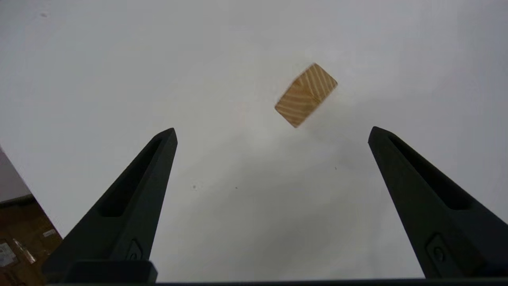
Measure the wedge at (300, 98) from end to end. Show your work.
Real size ≈ 4.9 cm
Endpoints: (283, 117), (326, 71)
Size in pixels = √((326 - 283)² + (117 - 71)²) = 63 px
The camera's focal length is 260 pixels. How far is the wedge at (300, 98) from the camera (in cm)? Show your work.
Depth = focal length · real size / size in pixels = 260 · 4.9 / 63 = 20.2 cm
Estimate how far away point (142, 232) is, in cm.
8.2
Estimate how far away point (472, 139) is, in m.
0.195
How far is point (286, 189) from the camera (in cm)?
21.6
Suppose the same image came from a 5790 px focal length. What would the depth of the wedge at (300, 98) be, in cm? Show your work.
Depth = focal length · real size / size in pixels = 5790 · 4.9 / 63 = 450.3 cm
